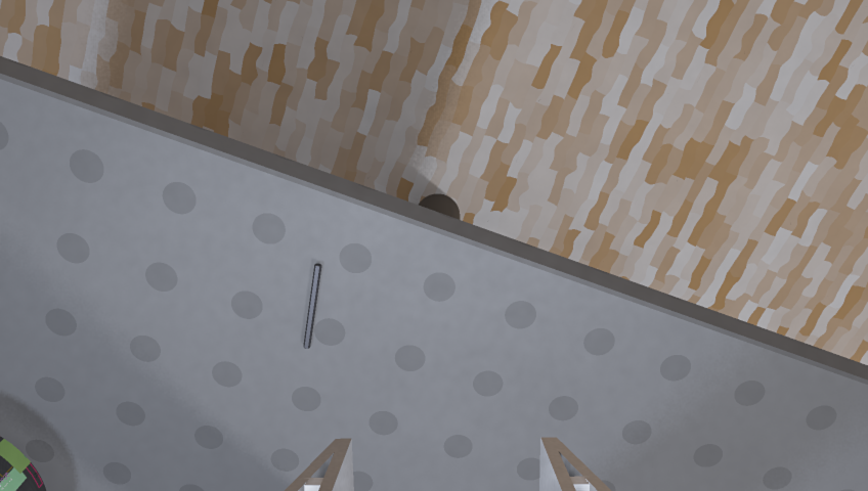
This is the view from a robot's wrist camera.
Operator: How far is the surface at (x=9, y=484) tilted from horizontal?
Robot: 85°.
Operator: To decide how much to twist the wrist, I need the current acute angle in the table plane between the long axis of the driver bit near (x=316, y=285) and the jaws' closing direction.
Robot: 78°.
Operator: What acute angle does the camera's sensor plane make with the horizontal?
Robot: 21°.
